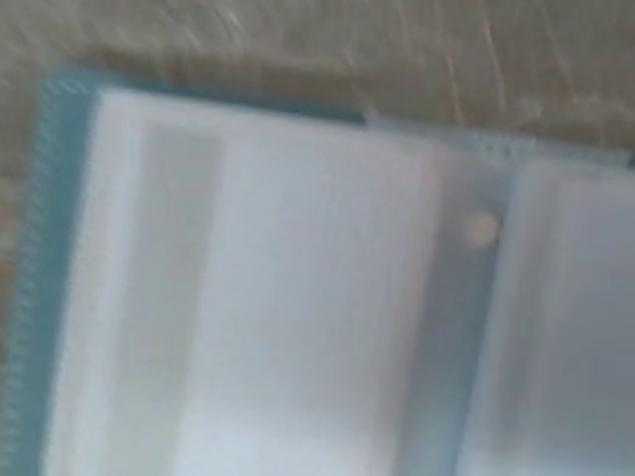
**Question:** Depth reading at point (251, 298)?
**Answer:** Roughly 5.9 inches.

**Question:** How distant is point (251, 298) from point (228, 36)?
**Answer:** Roughly 1.8 inches.

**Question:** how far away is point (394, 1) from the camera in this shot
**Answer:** Roughly 6.0 inches.

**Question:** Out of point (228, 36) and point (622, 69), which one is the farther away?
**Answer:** Point (228, 36).

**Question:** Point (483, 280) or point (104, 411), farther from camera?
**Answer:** Point (104, 411).

